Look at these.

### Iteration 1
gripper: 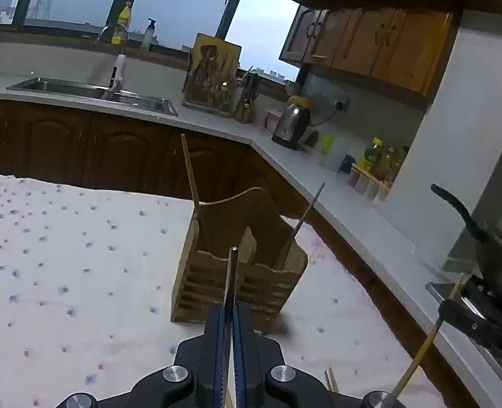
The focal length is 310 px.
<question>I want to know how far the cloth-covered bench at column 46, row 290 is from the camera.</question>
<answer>35.5 cm</answer>

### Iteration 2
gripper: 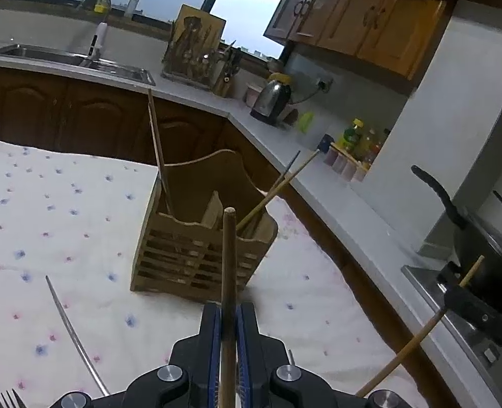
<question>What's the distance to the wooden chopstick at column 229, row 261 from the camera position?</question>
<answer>11.3 cm</answer>

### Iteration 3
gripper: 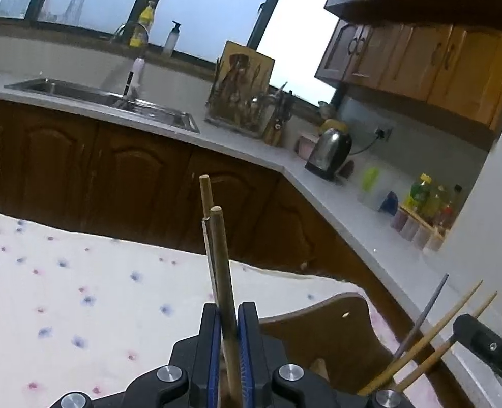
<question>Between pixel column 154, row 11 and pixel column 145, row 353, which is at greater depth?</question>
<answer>Pixel column 154, row 11</answer>
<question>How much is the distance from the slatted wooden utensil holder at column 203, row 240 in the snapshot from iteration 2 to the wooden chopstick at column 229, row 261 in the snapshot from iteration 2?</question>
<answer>25.6 cm</answer>
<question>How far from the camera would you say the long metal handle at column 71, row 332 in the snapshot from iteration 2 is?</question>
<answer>28.5 cm</answer>
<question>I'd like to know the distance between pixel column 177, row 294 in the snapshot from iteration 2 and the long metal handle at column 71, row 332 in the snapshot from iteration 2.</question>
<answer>15.6 cm</answer>
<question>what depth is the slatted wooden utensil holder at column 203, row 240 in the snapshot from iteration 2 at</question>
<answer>36.3 cm</answer>
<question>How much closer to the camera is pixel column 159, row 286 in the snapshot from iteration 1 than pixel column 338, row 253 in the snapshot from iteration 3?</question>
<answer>33.9 cm</answer>
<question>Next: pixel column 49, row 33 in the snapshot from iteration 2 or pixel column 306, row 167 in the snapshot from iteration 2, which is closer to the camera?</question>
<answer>Pixel column 306, row 167 in the snapshot from iteration 2</answer>
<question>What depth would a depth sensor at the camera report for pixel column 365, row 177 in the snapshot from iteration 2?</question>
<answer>110.1 cm</answer>
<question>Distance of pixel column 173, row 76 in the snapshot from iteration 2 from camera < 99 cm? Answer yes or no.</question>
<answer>No</answer>
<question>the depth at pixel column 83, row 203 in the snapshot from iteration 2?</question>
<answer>48.0 cm</answer>
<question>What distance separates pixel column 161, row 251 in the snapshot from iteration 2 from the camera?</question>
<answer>35.9 cm</answer>
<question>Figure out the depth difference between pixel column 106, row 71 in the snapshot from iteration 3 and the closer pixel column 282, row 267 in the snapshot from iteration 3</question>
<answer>30.2 cm</answer>
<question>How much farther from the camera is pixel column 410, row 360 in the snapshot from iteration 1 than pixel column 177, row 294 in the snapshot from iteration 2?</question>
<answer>9.8 cm</answer>
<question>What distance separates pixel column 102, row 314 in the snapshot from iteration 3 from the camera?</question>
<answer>30.0 cm</answer>
